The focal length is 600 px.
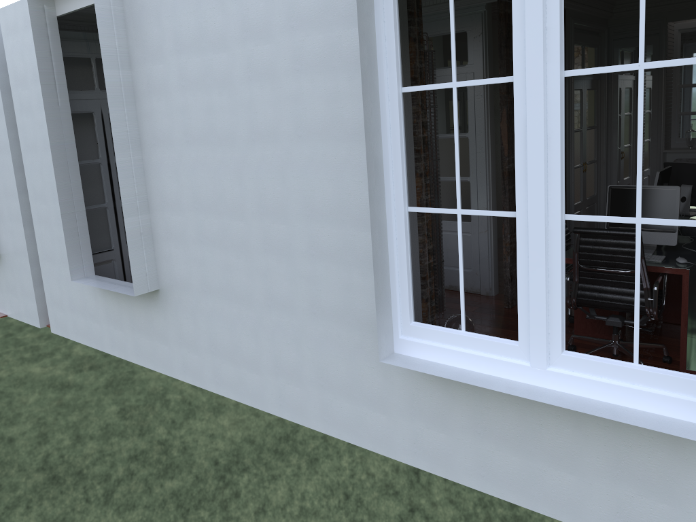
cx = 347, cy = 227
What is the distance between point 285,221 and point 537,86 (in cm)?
170

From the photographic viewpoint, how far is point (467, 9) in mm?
5603

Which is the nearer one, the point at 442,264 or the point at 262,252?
the point at 262,252

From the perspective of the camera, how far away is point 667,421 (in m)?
2.18

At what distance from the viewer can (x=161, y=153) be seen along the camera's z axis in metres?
4.17

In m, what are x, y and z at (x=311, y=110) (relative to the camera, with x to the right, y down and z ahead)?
(-0.19, -0.63, 3.22)

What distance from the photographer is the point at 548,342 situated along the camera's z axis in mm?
2472

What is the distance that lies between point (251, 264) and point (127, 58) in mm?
1741

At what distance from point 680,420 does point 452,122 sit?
413 cm

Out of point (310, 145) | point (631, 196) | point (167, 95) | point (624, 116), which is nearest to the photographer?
point (310, 145)

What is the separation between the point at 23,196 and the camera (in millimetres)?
5822

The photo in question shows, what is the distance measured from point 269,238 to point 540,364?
1768 mm

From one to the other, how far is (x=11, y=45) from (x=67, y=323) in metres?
2.54

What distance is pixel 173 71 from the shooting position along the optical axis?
3.91 metres

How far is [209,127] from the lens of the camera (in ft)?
12.4

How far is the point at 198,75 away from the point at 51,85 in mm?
1694

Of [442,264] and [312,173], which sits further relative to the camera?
[442,264]

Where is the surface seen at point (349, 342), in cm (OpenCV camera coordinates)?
(1, 64, 336)

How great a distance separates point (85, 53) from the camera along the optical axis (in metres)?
5.61

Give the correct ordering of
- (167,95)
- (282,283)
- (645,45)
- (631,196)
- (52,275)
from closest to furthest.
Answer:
1. (282,283)
2. (167,95)
3. (631,196)
4. (52,275)
5. (645,45)

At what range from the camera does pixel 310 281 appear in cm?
347

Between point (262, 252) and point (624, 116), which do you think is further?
point (624, 116)

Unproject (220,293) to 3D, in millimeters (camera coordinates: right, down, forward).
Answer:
(-853, 441, 4028)
